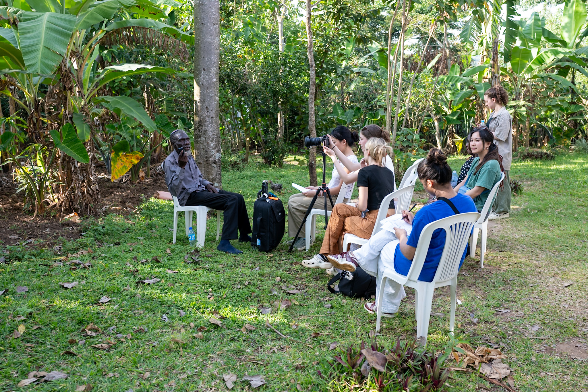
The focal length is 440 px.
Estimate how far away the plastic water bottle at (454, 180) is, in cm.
558.2
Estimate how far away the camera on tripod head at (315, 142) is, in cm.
519.9
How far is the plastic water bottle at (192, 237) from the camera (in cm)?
539.5
